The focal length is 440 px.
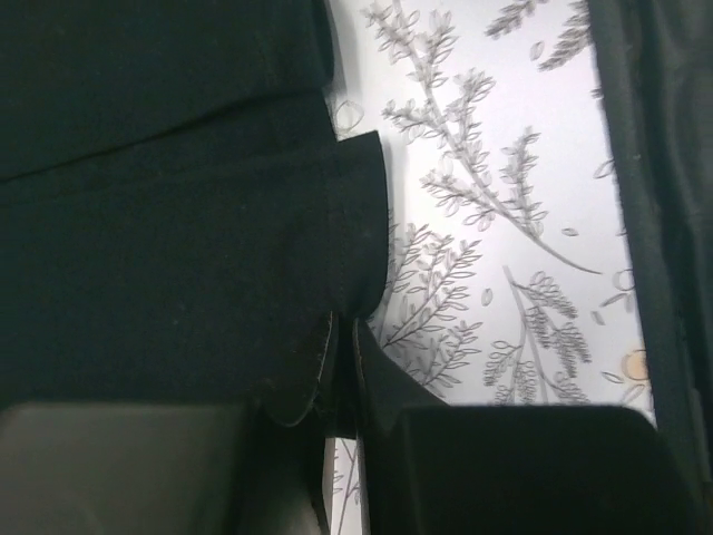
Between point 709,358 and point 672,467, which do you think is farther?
point 709,358

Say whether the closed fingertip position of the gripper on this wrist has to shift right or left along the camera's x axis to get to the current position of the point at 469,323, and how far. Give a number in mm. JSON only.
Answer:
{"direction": "right", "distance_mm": 43}

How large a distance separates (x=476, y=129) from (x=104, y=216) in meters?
0.14

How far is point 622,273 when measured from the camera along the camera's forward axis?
5.51 inches

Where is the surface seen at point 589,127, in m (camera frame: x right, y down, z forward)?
(0.076, -0.045, 0.136)

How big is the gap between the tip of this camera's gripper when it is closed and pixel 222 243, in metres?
0.05

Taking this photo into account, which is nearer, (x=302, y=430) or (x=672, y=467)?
(x=672, y=467)

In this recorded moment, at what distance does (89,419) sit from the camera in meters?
0.03

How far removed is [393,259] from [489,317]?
0.125 ft

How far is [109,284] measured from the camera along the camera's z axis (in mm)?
166

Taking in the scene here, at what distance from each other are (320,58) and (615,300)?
4.90 inches

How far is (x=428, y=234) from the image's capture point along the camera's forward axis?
14.8cm

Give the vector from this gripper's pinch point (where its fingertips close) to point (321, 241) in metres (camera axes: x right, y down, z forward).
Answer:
(-0.008, -0.028, 0.001)

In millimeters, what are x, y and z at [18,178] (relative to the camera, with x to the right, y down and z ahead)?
(-128, -36, 168)

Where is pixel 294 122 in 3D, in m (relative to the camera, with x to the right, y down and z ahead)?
(-0.018, -0.051, 0.148)

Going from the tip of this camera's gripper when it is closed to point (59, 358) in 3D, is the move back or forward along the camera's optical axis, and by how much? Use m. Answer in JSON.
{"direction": "forward", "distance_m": 0.025}

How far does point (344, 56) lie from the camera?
144 mm

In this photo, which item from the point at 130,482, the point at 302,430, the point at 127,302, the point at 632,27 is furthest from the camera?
the point at 127,302

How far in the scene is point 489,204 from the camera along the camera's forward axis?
143 millimetres

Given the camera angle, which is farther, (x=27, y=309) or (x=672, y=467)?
(x=27, y=309)

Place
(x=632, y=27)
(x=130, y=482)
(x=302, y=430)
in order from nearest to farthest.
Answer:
(x=130, y=482)
(x=302, y=430)
(x=632, y=27)

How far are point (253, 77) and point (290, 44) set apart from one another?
1.6 cm

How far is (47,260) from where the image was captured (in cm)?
17.0

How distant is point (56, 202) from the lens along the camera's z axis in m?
0.17

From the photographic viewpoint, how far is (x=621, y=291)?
0.14 metres

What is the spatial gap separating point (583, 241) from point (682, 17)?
70mm

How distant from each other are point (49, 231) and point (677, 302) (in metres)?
0.23
